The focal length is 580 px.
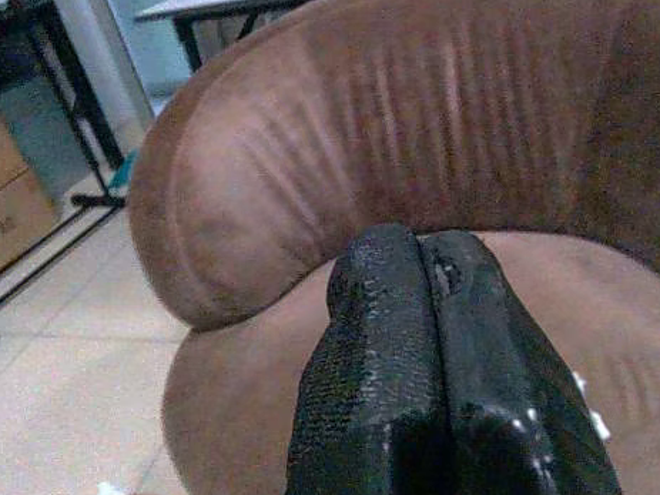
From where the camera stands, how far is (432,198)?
0.838m

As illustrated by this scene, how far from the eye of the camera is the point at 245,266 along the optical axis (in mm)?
787

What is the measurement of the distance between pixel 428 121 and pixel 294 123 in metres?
0.188

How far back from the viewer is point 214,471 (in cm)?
62.5

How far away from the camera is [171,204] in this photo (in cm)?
73.9

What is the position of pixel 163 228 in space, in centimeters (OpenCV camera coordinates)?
(-20.6, -2.4, 74.1)

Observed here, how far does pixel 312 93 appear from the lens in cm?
81.8

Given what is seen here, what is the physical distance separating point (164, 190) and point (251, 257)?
14.1 cm

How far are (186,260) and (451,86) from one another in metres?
0.422

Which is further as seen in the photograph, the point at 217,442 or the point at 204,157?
the point at 204,157

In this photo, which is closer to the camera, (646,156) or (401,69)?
(646,156)

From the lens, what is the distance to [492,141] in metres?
0.780

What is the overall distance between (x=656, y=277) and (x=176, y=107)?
2.155ft

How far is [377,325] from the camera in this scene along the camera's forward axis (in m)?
0.067

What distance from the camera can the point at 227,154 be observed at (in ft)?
2.534

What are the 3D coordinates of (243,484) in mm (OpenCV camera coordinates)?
(-85, 234, 598)

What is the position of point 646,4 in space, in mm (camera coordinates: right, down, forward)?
(381, -292, 655)

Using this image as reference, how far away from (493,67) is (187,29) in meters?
0.621

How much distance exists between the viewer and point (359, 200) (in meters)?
0.856

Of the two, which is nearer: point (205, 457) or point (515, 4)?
point (205, 457)

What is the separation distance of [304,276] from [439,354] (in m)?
0.798
